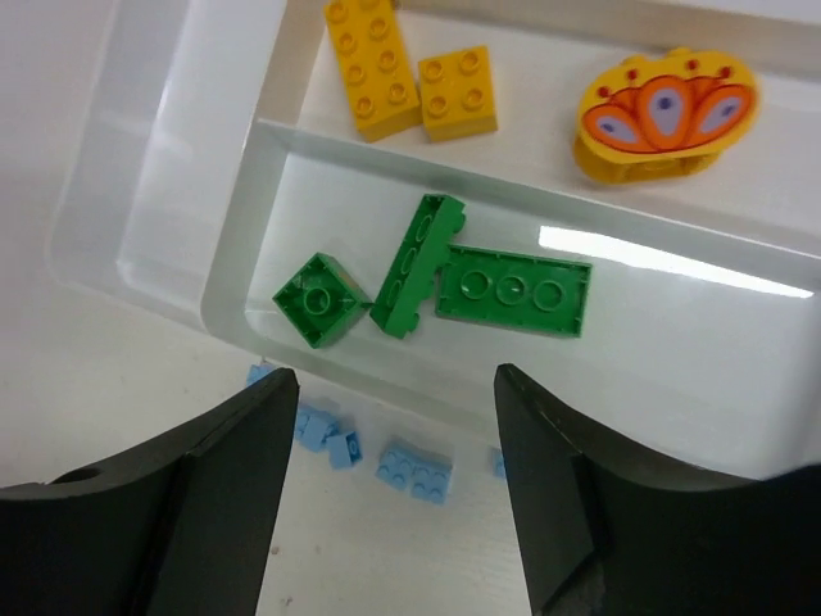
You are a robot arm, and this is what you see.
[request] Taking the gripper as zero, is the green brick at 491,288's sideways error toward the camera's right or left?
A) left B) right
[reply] B)
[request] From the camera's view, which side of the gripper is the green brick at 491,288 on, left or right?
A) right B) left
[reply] A)
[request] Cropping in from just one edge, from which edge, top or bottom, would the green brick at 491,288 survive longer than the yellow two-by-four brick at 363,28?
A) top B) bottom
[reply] A)
